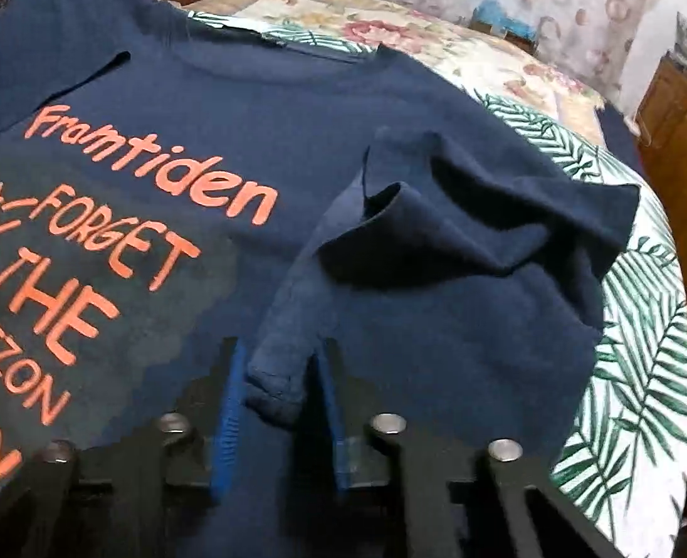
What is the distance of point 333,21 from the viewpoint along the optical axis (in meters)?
0.899

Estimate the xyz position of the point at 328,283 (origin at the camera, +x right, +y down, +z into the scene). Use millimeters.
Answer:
(-5, 2, 136)

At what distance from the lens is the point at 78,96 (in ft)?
0.572

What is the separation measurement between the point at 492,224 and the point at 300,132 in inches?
3.97

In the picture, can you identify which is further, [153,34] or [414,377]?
[153,34]

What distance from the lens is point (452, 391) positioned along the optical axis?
0.412 ft

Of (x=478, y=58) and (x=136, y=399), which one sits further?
(x=478, y=58)

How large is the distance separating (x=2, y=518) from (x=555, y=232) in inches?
7.97

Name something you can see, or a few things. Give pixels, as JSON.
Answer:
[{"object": "sleeve", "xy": [408, 239]}]

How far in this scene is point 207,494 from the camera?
6.0cm

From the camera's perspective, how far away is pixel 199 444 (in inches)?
2.67

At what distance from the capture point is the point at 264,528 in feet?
0.295

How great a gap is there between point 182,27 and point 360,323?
9.48 inches

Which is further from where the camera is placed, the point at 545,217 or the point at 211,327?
the point at 545,217

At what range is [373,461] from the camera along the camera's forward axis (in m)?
0.070

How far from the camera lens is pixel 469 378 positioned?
12.9 centimetres

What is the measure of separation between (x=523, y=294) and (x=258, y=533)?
12.7 centimetres

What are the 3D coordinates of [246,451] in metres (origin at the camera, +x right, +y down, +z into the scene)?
(-0.026, 0.049, 0.102)
